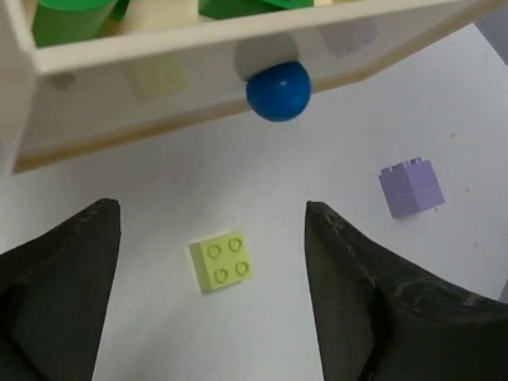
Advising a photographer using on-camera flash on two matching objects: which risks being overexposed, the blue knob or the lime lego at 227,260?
the blue knob
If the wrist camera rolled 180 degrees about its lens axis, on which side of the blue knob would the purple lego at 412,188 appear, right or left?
left
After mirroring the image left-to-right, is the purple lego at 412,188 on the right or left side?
left
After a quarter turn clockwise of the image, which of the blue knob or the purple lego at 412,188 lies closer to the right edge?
the blue knob
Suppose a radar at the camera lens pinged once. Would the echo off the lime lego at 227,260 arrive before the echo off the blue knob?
no
